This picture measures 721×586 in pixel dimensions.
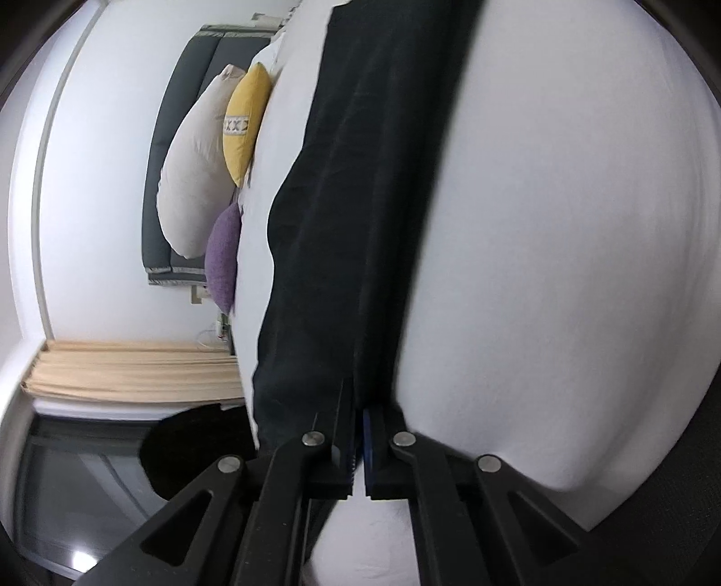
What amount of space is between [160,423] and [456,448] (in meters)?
1.61

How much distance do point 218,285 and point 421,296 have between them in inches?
38.70

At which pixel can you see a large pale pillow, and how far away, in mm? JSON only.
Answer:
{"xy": [194, 180], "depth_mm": 964}

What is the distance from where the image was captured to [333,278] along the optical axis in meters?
0.15

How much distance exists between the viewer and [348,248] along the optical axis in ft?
0.48

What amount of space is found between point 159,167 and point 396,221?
1.97m

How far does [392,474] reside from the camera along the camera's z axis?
7.6cm

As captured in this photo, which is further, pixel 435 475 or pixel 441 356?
pixel 441 356

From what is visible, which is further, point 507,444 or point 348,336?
point 348,336

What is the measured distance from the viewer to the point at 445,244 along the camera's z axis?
0.282ft

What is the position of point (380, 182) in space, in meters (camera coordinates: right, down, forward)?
(0.007, -0.050, 0.098)

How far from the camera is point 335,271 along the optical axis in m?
0.15

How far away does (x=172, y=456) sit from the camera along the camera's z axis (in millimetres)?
964

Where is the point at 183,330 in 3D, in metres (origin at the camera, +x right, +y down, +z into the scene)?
(-1.492, 0.152, 1.971)

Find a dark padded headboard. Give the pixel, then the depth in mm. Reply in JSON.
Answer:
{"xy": [166, 123], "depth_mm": 1128}

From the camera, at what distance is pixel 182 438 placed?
105.5 centimetres

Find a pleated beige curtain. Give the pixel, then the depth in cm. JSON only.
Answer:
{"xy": [134, 369], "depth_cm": 148.5}

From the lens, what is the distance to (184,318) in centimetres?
193.9

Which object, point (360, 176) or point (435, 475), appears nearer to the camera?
point (435, 475)

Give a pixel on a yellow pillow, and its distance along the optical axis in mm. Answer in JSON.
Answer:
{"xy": [245, 123], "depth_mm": 619}

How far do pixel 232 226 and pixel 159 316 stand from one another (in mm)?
1554
